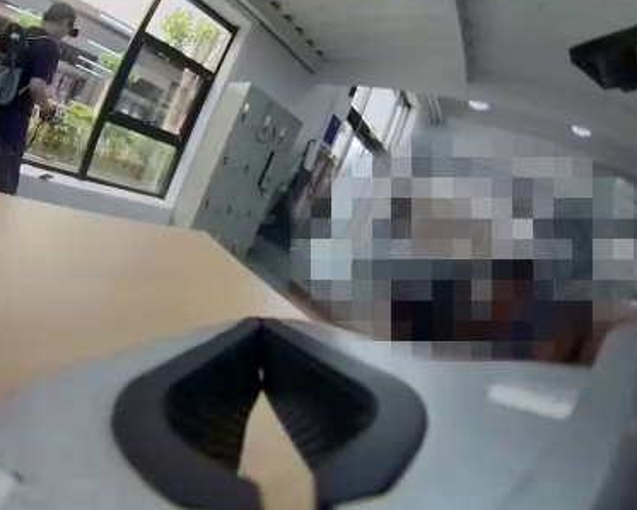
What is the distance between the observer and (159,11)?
1.348 meters

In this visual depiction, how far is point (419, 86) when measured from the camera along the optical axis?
228.9 centimetres

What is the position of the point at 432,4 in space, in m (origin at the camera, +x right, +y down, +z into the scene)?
(1.036, -1.799, 1.386)

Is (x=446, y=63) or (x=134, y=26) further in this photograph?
(x=446, y=63)

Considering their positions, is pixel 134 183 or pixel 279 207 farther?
pixel 279 207

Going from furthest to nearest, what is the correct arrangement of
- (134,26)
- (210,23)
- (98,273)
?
(210,23) > (134,26) > (98,273)

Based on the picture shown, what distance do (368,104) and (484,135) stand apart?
111.48 inches

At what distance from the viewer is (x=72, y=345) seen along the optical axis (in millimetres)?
262

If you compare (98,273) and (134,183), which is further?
(134,183)

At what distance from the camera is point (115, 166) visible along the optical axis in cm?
186.5

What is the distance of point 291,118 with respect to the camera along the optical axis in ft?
8.093

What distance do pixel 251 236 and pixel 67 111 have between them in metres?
2.296

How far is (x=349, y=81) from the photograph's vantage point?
8.885 ft

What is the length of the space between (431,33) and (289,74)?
1.693 meters

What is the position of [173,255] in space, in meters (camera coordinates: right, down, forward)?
(-0.421, 0.016, 0.682)

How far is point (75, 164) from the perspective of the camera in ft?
5.052

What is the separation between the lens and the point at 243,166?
2.274 m

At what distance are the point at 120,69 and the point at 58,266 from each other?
2266mm

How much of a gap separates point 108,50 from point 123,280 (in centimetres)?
237.2

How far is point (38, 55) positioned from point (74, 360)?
146.5 centimetres

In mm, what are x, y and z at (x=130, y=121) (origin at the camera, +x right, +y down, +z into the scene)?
(-1735, -1209, 1743)

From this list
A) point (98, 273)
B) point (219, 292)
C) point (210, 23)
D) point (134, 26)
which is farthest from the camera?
point (210, 23)

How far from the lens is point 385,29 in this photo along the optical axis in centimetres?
190.6
